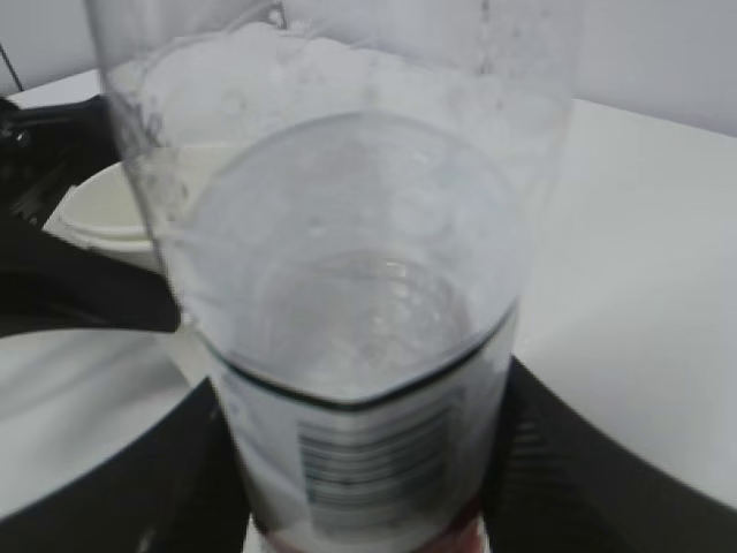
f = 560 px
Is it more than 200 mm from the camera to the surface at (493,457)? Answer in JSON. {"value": false}
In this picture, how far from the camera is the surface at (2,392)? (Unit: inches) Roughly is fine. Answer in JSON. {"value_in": 10}
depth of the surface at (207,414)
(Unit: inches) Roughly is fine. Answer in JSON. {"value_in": 3}
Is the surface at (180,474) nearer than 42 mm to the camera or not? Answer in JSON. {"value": false}
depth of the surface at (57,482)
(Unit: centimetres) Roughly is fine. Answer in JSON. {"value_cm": 22}
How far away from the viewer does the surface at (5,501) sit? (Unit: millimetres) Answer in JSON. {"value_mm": 215}
